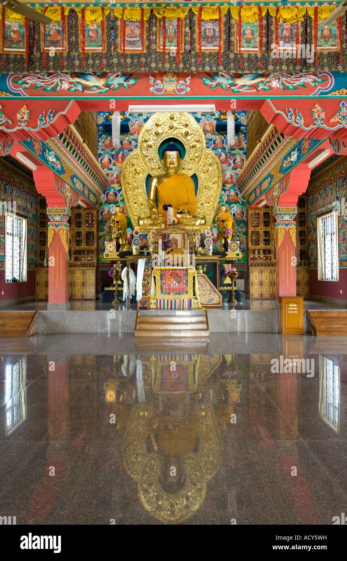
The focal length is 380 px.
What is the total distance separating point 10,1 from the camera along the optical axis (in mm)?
3293

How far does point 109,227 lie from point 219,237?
12.2 ft

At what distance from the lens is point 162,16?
4816mm

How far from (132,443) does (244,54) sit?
4.74 m

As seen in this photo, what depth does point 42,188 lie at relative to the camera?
8.77 metres

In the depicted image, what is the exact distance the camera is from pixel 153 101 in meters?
5.21

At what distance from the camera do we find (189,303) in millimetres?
8781

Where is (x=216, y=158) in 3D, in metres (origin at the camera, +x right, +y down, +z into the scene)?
(1.45, -4.07, 12.84)

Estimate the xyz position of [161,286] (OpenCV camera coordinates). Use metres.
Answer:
(-0.28, 0.14, 9.00)

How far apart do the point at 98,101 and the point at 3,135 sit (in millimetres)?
1511

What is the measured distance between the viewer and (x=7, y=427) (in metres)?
2.87

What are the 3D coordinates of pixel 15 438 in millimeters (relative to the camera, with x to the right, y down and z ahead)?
(-1086, 1089, 2646)

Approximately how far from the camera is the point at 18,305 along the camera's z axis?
11.0 metres

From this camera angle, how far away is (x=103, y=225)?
43.6 feet

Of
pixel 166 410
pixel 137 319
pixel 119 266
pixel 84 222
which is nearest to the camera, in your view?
pixel 166 410

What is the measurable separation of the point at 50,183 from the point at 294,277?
19.9 feet

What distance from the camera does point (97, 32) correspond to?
15.9ft

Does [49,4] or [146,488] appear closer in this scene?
[146,488]

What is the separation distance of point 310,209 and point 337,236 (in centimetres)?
214

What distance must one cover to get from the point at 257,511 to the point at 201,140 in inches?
494
